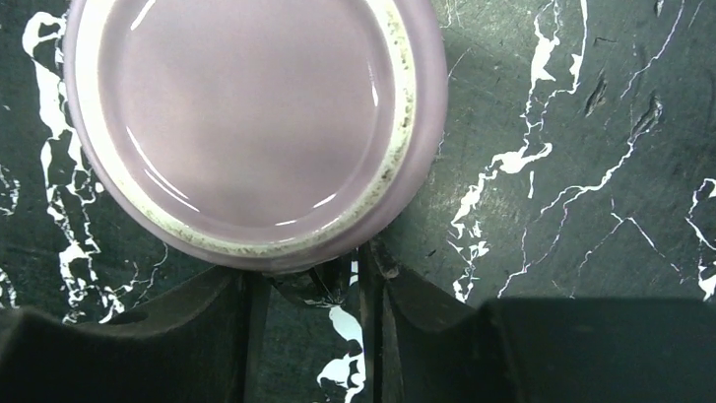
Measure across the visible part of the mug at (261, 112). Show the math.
Real size ≈ 7.8 cm
Edge pixels: (70, 112), (445, 112)
Apparent size = 445 − 70 = 375 px
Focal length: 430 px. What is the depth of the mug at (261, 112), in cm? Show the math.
Depth = focal length × real size ÷ apparent size = 430 × 7.8 ÷ 375 = 8.9 cm
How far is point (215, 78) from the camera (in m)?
0.09
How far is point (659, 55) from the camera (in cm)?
15.1
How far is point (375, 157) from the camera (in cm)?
8.8
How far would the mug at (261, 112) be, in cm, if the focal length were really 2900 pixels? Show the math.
Depth = focal length × real size ÷ apparent size = 2900 × 7.8 ÷ 375 = 60.3 cm
